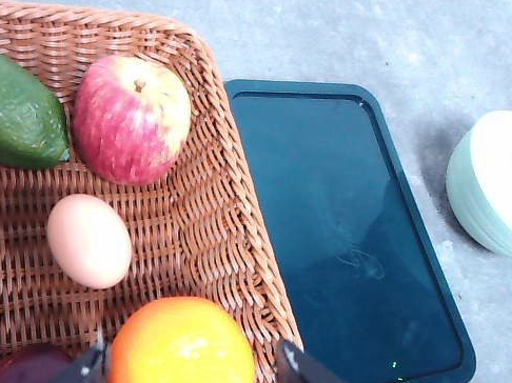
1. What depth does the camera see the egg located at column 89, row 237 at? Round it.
10 inches.
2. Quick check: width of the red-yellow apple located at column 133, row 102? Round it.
3 inches.
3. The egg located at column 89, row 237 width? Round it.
2 inches.
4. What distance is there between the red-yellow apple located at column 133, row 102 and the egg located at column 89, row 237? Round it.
3 inches.
